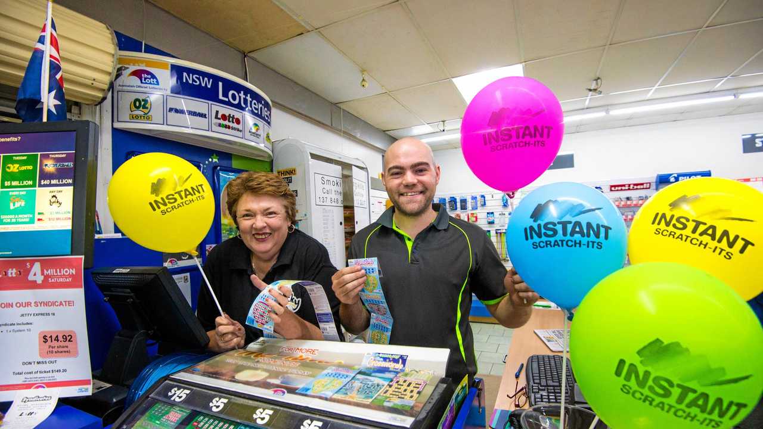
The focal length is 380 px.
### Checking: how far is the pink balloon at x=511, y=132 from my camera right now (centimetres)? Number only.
102

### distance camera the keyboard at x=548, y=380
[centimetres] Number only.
125

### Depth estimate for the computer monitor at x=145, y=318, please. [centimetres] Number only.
100

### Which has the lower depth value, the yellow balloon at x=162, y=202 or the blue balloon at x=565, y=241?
blue balloon

